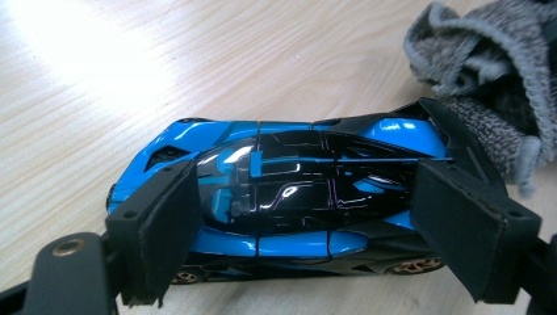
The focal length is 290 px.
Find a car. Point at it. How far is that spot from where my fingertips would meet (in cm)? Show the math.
Where the fingertips would meet: at (302, 176), depth ≈ 11.4 cm
Car: at (304, 187), depth ≈ 10.4 cm
Forward = object depth - fingertip depth = 10.4 - 11.4 = -1.0 cm
Right of the fingertips ≈ 0.0 cm
Down from the fingertips ≈ 0.3 cm
Distance = √(forward² + right² + down²) = √((-1.0)² + 0.0² + 0.3²) = 1.0 cm
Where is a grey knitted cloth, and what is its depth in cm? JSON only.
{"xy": [478, 54], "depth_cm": 12.2}
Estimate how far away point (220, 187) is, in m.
0.110
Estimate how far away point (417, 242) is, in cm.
9.2
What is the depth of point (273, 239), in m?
0.100
